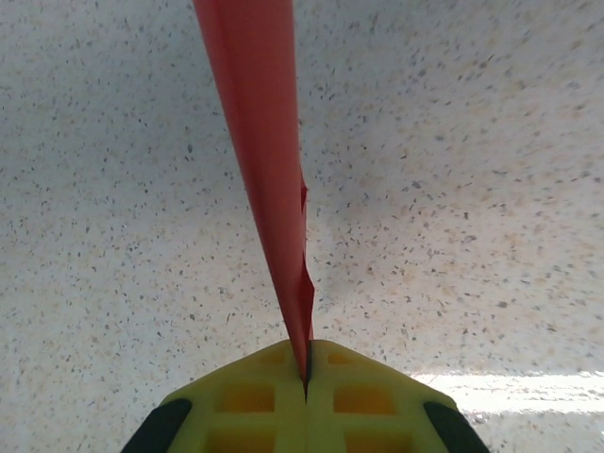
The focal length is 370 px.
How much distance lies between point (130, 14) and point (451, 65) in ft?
0.66

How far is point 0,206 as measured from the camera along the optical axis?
0.889 feet

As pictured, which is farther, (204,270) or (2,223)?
(2,223)

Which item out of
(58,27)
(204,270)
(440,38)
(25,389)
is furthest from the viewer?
(25,389)

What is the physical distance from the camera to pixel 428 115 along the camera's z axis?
0.19m

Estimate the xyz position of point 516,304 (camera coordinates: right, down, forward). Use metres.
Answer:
(0.108, 0.039, 0.183)

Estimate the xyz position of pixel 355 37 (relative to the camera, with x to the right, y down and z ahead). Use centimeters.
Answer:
(2.9, -10.3, 19.8)

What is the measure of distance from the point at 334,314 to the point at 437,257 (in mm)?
64

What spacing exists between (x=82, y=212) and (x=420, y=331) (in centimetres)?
23.1

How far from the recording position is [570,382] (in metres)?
0.18

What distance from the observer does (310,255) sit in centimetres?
20.9

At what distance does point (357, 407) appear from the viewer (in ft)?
0.23

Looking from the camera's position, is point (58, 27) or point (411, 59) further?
point (58, 27)

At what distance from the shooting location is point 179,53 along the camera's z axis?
22.7cm

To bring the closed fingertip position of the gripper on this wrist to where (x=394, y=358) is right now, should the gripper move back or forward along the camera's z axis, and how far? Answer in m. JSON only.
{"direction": "forward", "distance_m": 0.106}

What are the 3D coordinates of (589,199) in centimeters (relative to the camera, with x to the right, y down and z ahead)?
(13.7, -1.3, 17.3)

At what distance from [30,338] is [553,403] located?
1.104 ft

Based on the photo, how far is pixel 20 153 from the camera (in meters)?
0.26

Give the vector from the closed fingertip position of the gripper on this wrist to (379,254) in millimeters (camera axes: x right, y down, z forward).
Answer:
(41, -19, 106)

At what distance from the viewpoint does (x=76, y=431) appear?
0.852 ft

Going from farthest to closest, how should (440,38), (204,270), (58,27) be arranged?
(58,27)
(204,270)
(440,38)

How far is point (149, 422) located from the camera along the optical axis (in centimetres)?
5.7

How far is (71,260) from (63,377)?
0.09 metres

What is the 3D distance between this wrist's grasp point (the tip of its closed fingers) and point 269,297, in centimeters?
12.6

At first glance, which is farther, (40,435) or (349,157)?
(40,435)

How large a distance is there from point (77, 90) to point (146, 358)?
0.19 m

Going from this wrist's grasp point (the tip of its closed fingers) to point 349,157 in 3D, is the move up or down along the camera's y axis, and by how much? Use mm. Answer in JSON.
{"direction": "up", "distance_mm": 72}
